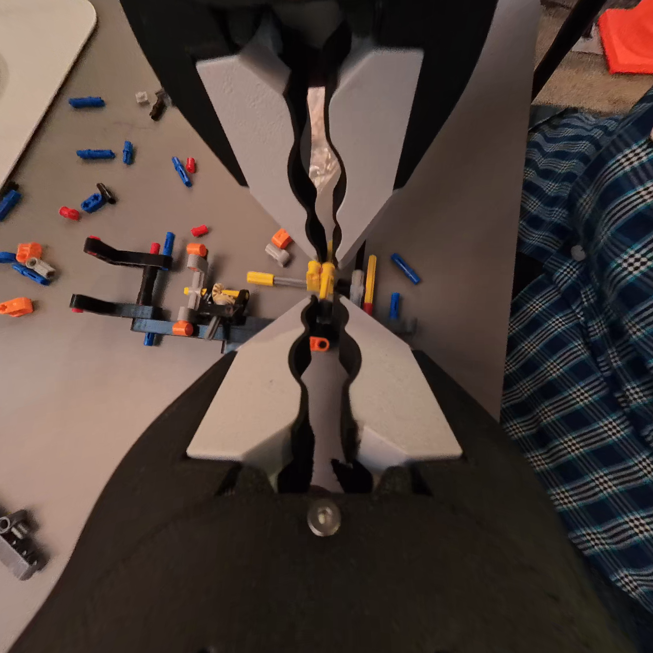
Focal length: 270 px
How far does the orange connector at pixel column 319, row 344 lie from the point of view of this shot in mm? Around 161mm.
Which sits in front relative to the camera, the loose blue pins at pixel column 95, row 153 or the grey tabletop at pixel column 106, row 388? The grey tabletop.
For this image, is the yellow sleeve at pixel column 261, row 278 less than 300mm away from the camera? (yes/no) Yes.
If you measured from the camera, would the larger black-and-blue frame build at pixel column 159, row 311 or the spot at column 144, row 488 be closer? The spot at column 144, row 488.
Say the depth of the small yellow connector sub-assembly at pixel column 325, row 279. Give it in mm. Around 148mm.
